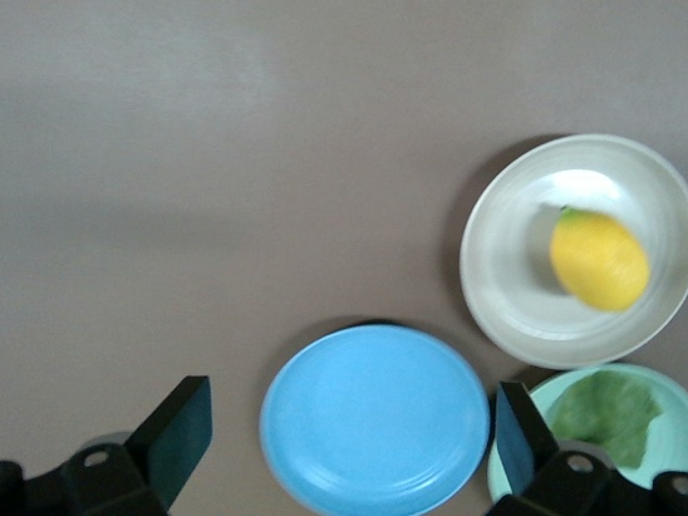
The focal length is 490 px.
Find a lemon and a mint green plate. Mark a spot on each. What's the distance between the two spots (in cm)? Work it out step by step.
Lemon: pixel (600, 264), depth ≈ 35.9 cm
Mint green plate: pixel (678, 431), depth ≈ 44.4 cm
Offset across the image ≈ 19.6 cm
Depth offset = 44.4 − 35.9 = 8.5 cm
Straight-line distance = √(offset across the image² + depth offset²) = √(19.6² + 8.5²) = 21.4 cm
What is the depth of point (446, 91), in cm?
38.9
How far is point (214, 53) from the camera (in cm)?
38.0
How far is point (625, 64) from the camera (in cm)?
38.7
